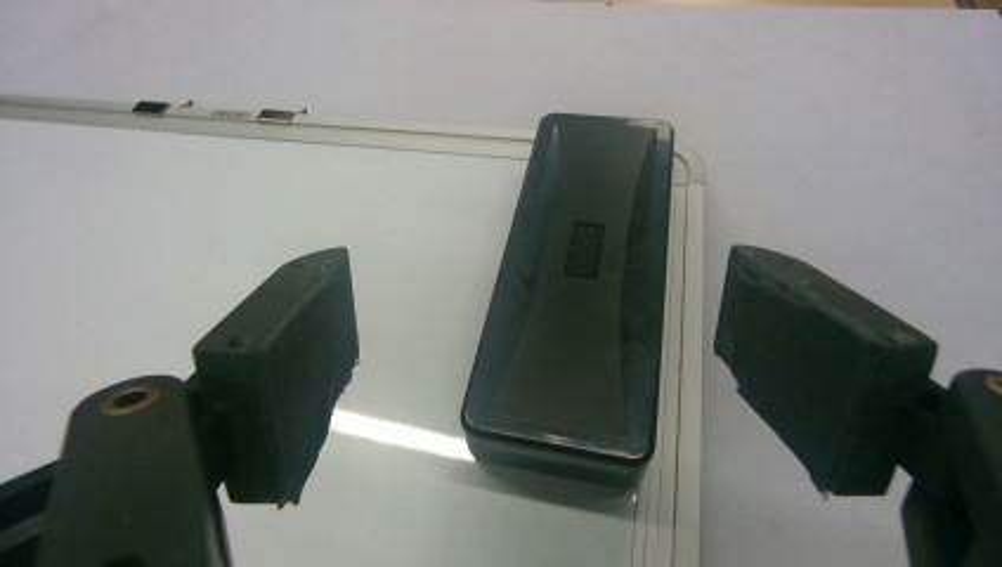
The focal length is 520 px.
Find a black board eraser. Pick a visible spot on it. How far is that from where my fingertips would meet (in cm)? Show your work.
Where the fingertips would meet: pixel (540, 313), depth ≈ 11.2 cm
Black board eraser: pixel (565, 376), depth ≈ 13.8 cm
Forward = object depth - fingertip depth = 13.8 - 11.2 = 2.6 cm
Right of the fingertips ≈ 0.9 cm
Down from the fingertips ≈ 1.9 cm
Straight-line distance = √(forward² + right² + down²) = √(2.6² + 0.9² + 1.9²) = 3.3 cm
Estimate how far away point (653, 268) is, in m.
0.154
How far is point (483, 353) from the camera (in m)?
0.144
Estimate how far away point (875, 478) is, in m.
0.074
